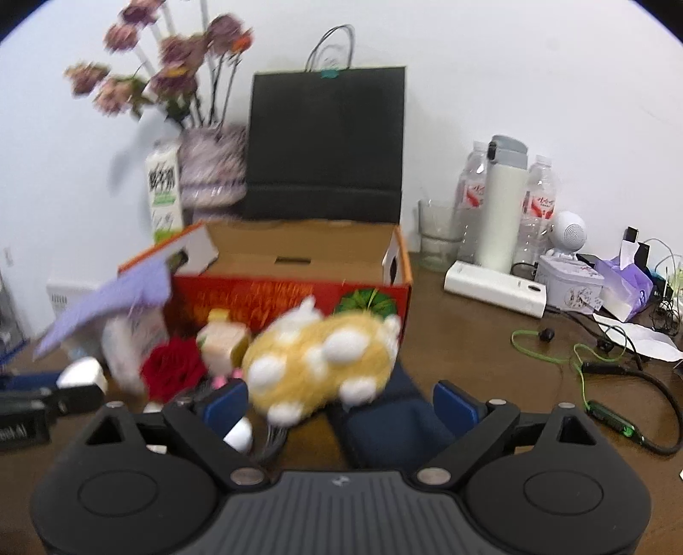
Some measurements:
### I want the one farther from the camera, the thermos @ [504, 204] or the dark blue pouch @ [393, 430].
the thermos

### how far away is the yellow plush toy @ [324, 359] from the camera in this shot
18.3 cm

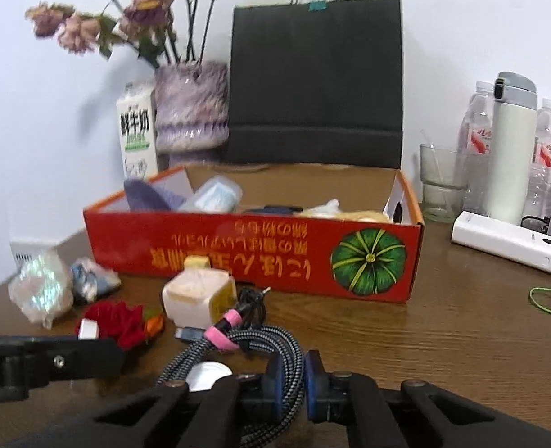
### I want the one farther from the camera, the brown wooden table @ [450, 337] or the surface at [398, 378].
the brown wooden table @ [450, 337]

### how far away is the pink strap @ [219, 338] from the camera in this shot
17.2 cm

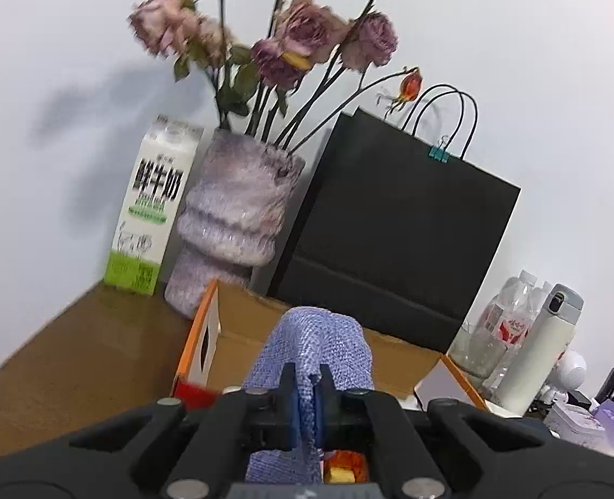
### how far away is the surface at [170, 43] from the camera in this shot
34.0 cm

